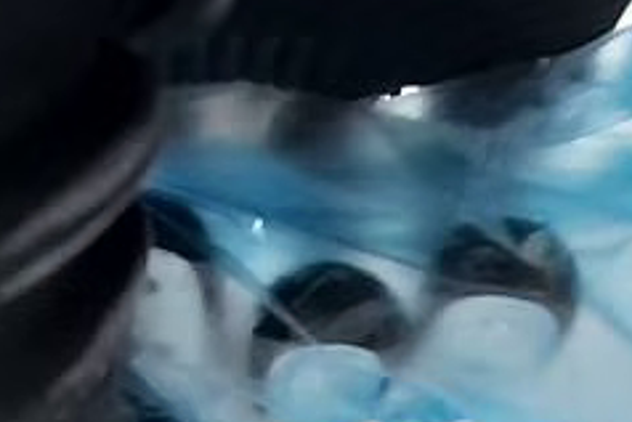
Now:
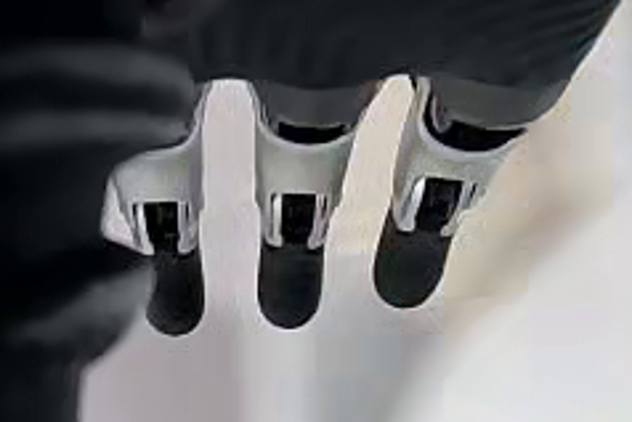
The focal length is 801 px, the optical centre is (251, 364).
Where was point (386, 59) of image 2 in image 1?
on the gripper
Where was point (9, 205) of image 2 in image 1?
on the gripper
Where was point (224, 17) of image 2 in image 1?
on the gripper
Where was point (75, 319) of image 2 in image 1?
on the gripper
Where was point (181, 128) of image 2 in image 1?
on the gripper
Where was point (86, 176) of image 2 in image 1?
on the gripper
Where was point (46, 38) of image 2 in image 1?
on the gripper
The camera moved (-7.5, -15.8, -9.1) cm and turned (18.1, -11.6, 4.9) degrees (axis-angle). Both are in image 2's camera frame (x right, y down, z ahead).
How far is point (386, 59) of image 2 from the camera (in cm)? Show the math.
In image 1: it moves with the camera, so can't triangulate
Depth by eye ≈ 8.1 cm
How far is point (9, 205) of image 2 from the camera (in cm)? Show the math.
In image 1: it moves with the camera, so can't triangulate
Depth by eye ≈ 5.6 cm
